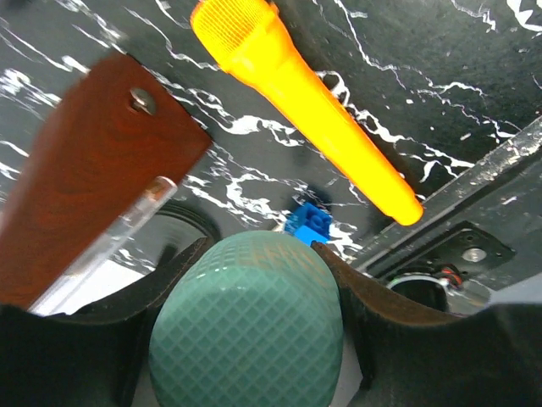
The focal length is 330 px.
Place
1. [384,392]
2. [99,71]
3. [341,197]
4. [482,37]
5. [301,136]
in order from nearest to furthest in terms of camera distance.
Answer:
1. [384,392]
2. [482,37]
3. [99,71]
4. [301,136]
5. [341,197]

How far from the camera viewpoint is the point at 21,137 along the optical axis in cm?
34.1

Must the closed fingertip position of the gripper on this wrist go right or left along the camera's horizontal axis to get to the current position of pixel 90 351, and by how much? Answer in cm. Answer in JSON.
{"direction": "left", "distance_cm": 2.5}

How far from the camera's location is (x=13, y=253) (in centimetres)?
16.7

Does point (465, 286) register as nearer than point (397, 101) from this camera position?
No

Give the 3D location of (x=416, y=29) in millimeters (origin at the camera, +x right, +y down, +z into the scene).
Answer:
(96, -112, 208)

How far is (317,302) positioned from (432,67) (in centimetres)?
21.0

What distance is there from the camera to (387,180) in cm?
26.2

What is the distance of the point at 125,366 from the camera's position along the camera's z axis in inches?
2.41

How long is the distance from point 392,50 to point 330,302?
199 millimetres

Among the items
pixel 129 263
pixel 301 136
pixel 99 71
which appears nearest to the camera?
pixel 99 71

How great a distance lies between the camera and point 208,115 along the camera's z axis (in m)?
0.28

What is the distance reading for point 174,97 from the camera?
275 millimetres

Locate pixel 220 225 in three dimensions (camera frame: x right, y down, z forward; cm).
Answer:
(-5.1, 2.2, 38.1)

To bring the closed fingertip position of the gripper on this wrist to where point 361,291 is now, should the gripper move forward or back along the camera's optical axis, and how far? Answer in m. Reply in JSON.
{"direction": "back", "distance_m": 0.062}

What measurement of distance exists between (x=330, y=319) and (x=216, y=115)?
0.23 m

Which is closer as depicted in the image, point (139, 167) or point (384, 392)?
point (384, 392)

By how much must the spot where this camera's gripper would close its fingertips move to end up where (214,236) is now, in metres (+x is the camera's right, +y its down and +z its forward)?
(-0.057, 0.018, 0.240)

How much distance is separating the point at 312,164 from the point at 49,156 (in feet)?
0.65

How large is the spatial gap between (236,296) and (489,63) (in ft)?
0.77

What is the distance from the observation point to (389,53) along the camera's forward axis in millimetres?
221

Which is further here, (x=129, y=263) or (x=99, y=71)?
(x=129, y=263)

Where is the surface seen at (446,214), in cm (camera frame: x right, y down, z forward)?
(17.4, 0.7, 31.5)

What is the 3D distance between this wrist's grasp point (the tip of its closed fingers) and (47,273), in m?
0.12

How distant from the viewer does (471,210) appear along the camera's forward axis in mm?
307

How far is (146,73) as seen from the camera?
0.857 ft

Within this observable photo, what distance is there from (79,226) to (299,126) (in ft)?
0.51
